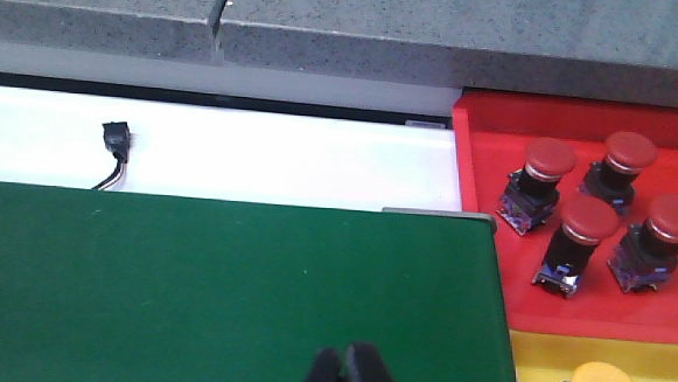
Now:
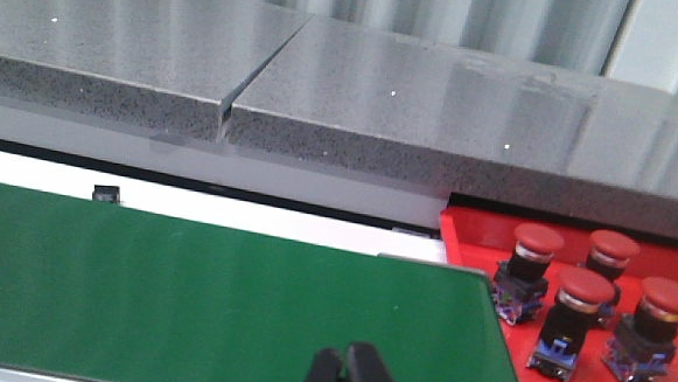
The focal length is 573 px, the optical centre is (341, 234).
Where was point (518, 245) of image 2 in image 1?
[528, 165]
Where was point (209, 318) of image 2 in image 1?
[229, 322]
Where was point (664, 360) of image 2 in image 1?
[666, 271]
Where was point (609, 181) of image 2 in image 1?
[638, 59]
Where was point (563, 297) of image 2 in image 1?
[566, 229]
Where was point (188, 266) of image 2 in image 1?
[203, 261]
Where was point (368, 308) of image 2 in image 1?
[372, 284]
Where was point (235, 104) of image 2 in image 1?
[223, 19]
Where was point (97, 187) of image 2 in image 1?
[106, 126]
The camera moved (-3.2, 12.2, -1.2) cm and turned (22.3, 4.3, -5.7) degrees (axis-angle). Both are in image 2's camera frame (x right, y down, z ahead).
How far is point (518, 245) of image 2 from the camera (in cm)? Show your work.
Match in image 1: (528, 165)
Lens distortion: small
Corrected for the turn = (528, 165) rotated by (-22.3, -4.3, 5.7) degrees = (481, 408)
Shift in y = 408 - 245 = 163 px
Pixels from centre = 408 - 234 = 174 px
Depth = (focal length · move down - pixels from centre · move ahead) / shift = (573 · 12.2 - 174 · (-1.2)) / 163 = (6990.6 - (-208.8)) / 163 = 7199.4 / 163 = 44.2 cm
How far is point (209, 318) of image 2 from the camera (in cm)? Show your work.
Match in image 1: (229, 322)
Lens distortion: small
Corrected for the turn = (229, 322) rotated by (-22.3, -4.3, 5.7) degrees = (140, 566)
Shift in y = 566 - 318 = 248 px
Pixels from centre = 566 - 234 = 332 px
Depth = (focal length · move down - pixels from centre · move ahead) / shift = (573 · 12.2 - 332 · (-1.2)) / 248 = (6990.6 - (-398.4)) / 248 = 7389 / 248 = 29.8 cm
